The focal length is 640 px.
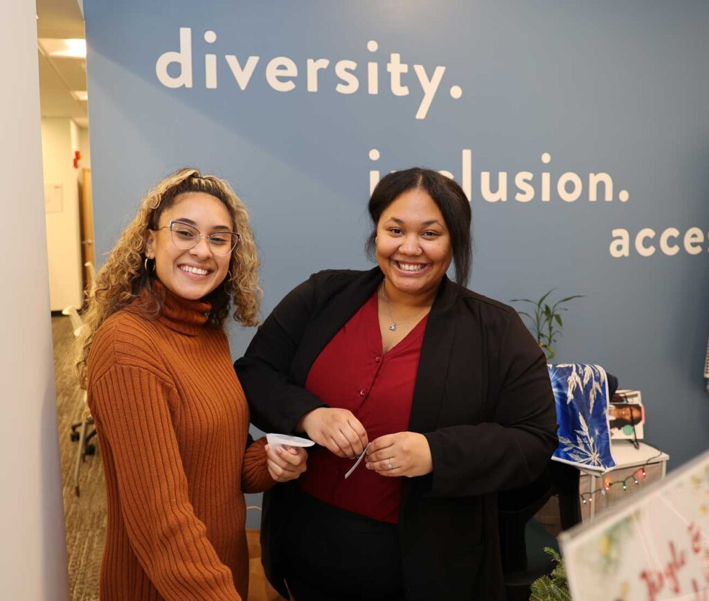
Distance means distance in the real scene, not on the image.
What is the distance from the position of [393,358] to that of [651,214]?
2661 millimetres

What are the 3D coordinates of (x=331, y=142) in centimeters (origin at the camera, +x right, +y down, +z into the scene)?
(-12, -79, 320)

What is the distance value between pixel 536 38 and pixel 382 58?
0.86 metres

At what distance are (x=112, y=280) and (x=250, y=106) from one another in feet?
6.14

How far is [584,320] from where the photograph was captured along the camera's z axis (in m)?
3.65

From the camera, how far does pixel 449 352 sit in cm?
158

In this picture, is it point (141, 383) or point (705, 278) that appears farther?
point (705, 278)

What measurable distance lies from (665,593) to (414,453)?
0.79 metres

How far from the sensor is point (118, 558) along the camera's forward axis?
4.38 feet

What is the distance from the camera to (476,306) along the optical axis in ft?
5.51

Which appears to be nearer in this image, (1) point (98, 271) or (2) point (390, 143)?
(1) point (98, 271)

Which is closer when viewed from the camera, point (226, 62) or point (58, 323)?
point (226, 62)

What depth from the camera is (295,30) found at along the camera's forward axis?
3.08 metres

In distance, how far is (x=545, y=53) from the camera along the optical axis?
134 inches

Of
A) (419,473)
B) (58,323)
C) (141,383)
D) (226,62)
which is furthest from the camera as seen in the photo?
(58,323)

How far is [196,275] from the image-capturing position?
4.74ft

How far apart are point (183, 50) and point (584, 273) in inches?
94.3

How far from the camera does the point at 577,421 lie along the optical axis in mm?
2814

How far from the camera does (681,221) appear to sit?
12.2 feet

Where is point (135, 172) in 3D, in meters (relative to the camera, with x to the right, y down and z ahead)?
(-1.02, -0.60, 2.99)

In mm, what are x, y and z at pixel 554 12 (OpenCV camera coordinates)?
(1049, -1511, 3383)

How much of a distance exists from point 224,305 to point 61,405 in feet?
15.3

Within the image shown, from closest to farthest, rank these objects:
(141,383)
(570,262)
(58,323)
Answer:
(141,383)
(570,262)
(58,323)
